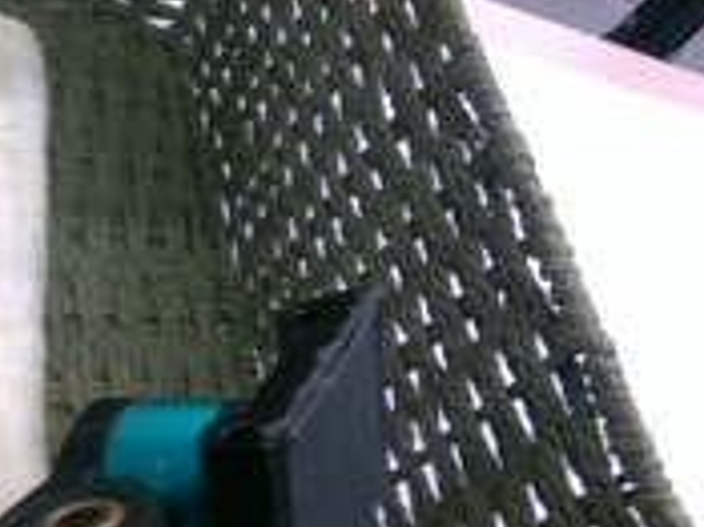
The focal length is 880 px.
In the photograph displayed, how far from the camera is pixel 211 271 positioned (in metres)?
0.268

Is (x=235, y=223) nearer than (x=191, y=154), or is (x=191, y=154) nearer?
(x=235, y=223)

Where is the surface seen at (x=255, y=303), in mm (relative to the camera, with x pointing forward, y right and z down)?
(254, -26, 12)

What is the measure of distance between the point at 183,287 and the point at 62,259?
31mm

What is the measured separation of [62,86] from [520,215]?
17.1 centimetres

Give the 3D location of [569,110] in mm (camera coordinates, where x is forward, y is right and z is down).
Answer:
(471, 119, -84)

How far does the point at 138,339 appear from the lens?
244 millimetres

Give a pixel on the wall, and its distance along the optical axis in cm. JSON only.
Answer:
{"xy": [480, 291], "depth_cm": 17.6}

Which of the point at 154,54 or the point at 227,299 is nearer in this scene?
the point at 227,299

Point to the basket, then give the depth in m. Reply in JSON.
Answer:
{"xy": [452, 452], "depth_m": 0.177}

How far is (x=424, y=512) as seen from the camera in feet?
0.598

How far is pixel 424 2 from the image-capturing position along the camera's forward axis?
206 mm

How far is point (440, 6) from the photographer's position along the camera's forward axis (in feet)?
0.660

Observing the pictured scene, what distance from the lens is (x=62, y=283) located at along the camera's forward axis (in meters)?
0.244

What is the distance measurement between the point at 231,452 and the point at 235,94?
0.723 feet

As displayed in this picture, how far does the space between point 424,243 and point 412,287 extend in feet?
0.033

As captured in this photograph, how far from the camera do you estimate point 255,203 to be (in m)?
0.261

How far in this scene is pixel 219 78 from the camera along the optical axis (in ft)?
0.953

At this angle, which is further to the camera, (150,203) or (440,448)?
(150,203)
